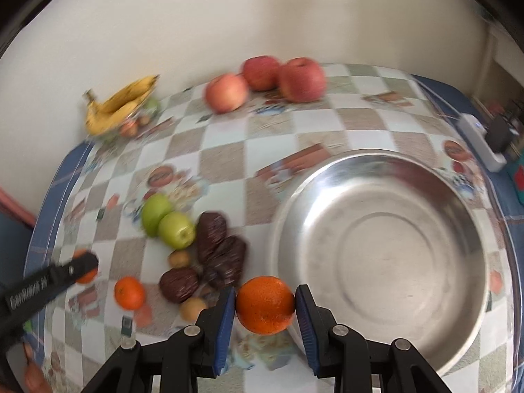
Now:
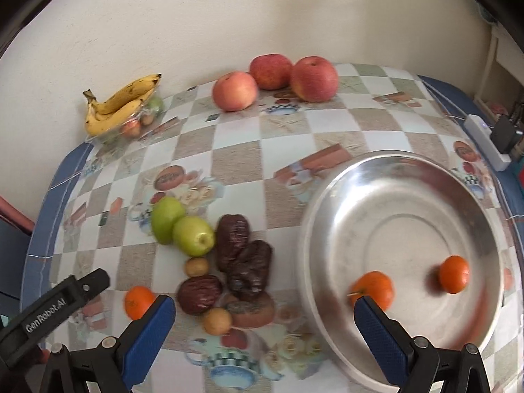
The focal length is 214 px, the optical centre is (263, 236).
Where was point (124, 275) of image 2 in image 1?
[116, 267]
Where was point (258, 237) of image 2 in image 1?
[235, 232]
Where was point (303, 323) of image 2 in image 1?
hidden
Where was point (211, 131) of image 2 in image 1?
[202, 132]
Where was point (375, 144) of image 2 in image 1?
[358, 144]
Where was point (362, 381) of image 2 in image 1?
hidden
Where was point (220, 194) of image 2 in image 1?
[205, 192]
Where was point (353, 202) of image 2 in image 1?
[328, 200]
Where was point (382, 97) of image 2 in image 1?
[372, 96]
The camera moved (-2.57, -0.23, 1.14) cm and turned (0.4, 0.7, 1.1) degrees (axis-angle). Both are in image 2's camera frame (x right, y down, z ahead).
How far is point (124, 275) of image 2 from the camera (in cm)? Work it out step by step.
Same point in image 1: (116, 267)
Lens distortion: too large to triangulate
Depth by eye ≈ 22.7 cm
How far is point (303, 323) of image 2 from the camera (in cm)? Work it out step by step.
Same point in image 1: hidden, so can't triangulate
Depth by eye ≈ 17.4 cm
